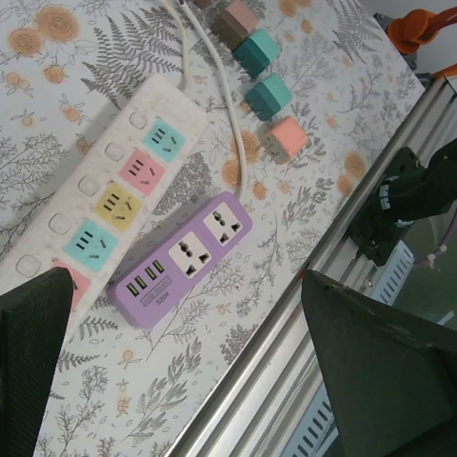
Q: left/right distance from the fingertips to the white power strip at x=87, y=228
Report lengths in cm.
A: For the white power strip at x=87, y=228: 8.3 centimeters left.
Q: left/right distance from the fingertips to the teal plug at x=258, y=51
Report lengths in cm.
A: For the teal plug at x=258, y=51: 8.6 centimeters right.
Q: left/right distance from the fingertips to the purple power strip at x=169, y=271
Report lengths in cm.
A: For the purple power strip at x=169, y=271: 1.4 centimeters left.
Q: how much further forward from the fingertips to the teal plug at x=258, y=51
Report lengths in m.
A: About 0.370 meters along the axis.
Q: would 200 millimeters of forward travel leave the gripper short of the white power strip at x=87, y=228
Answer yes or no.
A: No
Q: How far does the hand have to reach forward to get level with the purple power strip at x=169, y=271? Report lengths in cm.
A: Around 10.7 centimeters forward.
